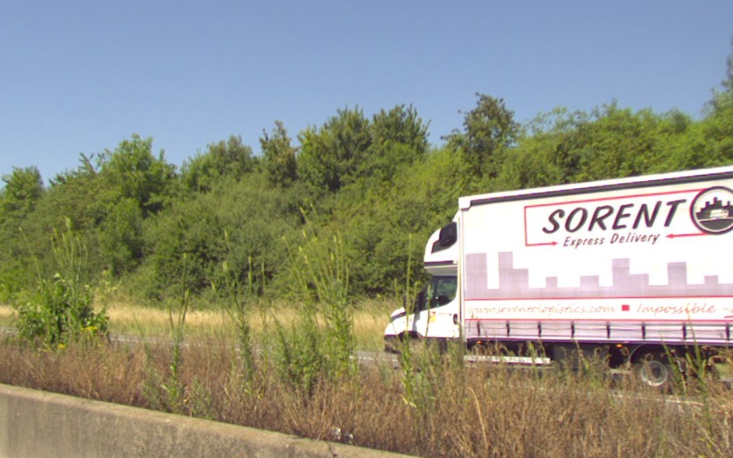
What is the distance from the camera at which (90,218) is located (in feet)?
154

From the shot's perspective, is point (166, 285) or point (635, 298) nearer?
point (635, 298)

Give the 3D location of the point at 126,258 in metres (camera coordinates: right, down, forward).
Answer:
(-13.65, 1.60, 40.86)

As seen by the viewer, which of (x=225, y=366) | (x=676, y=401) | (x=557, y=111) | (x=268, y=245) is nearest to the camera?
(x=225, y=366)

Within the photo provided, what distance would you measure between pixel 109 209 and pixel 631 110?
31634 mm

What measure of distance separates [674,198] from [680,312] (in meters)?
1.90

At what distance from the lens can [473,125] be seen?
102 feet

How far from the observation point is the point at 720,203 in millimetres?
12833

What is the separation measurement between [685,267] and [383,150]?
2107 centimetres

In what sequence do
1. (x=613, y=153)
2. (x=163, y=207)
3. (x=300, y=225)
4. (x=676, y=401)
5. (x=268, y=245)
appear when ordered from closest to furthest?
(x=676, y=401) → (x=613, y=153) → (x=268, y=245) → (x=300, y=225) → (x=163, y=207)

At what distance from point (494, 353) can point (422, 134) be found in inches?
1356

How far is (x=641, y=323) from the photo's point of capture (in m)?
13.3

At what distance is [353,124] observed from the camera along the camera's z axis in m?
36.7

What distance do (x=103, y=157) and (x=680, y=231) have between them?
43784mm

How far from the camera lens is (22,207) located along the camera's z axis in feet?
180

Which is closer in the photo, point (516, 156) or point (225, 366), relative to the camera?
point (225, 366)

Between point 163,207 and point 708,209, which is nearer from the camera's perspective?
point 708,209

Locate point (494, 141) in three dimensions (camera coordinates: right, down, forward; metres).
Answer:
(5.14, -3.43, 30.96)

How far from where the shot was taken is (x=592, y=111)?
3534cm

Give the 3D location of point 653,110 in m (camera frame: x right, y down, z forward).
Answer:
(10.70, -4.29, 29.19)

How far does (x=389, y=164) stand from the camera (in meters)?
33.9

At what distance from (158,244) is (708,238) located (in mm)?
33418

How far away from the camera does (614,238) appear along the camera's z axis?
45.0ft
